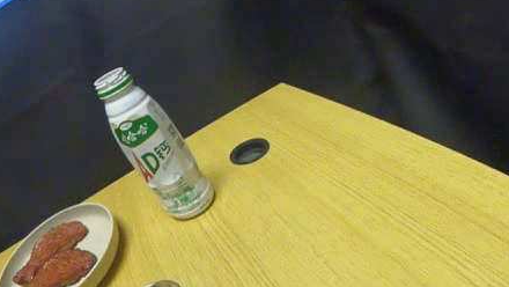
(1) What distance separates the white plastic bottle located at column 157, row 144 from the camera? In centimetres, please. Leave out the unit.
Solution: 36.4
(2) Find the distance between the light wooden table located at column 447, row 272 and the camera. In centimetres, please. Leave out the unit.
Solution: 22.3
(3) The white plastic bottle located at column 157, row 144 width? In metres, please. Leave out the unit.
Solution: 0.059
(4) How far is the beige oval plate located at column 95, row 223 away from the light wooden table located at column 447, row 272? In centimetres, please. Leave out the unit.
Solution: 41.6
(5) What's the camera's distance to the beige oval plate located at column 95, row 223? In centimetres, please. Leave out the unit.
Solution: 48.1
